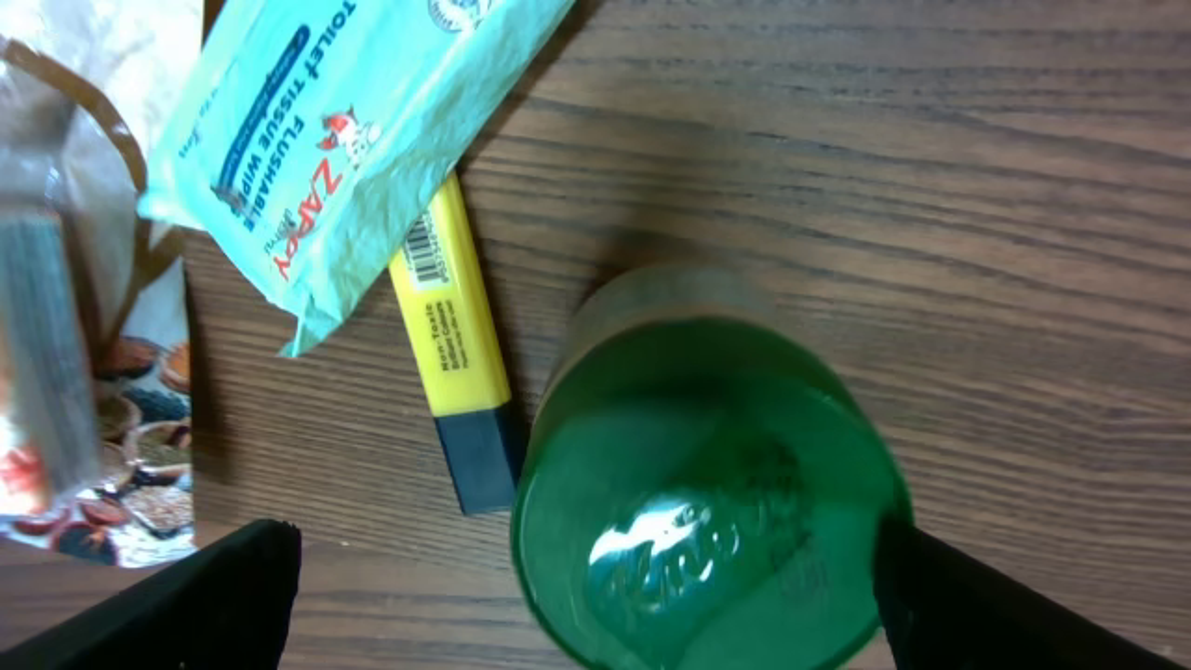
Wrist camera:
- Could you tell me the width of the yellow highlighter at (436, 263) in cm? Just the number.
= 2.3
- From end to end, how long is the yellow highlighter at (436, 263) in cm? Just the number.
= 8.8
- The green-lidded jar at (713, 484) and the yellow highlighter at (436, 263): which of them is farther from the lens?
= yellow highlighter
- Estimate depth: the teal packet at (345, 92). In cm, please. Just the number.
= 13.7
